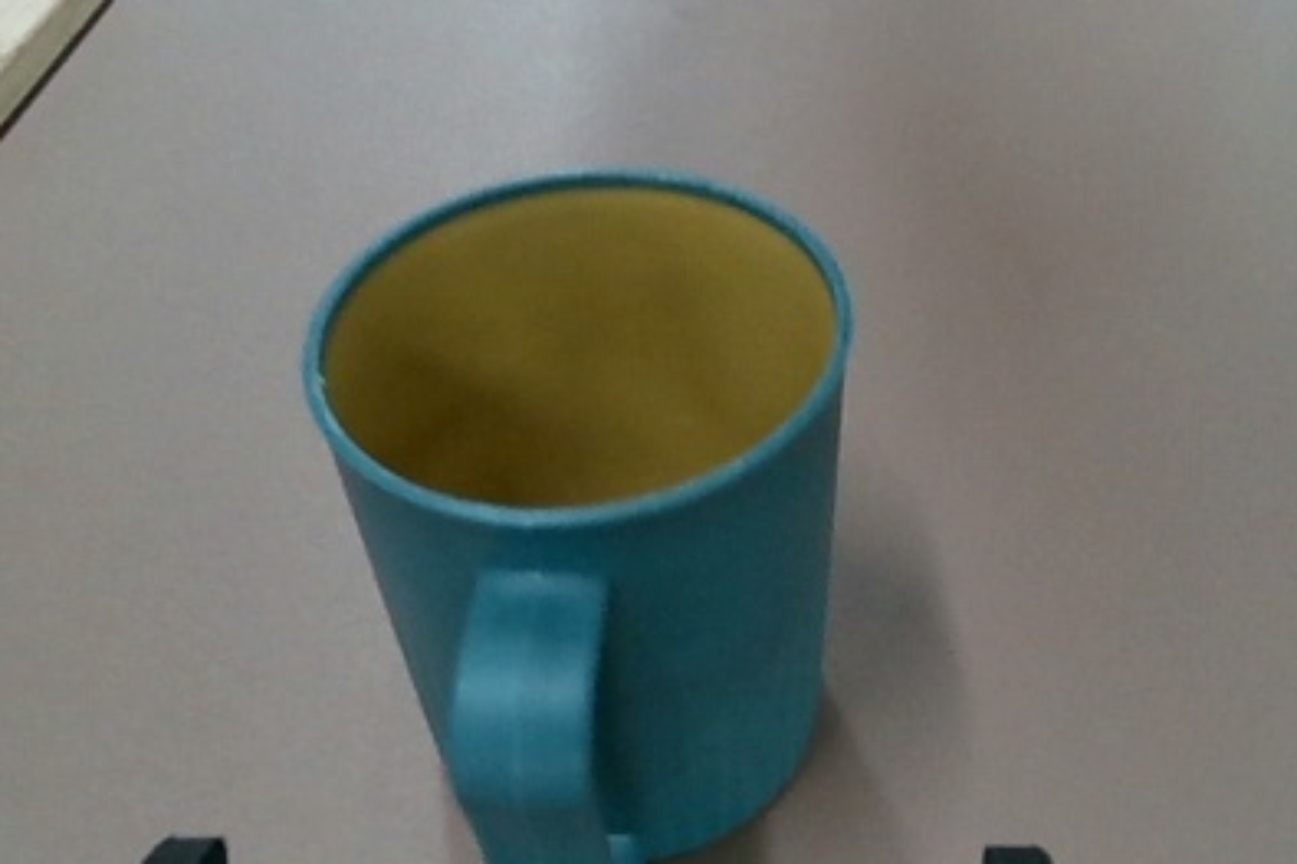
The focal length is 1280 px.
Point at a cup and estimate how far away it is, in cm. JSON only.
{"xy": [599, 537], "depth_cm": 16.4}
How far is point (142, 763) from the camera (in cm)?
24.4
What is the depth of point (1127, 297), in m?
0.34
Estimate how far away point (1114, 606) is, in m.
0.27
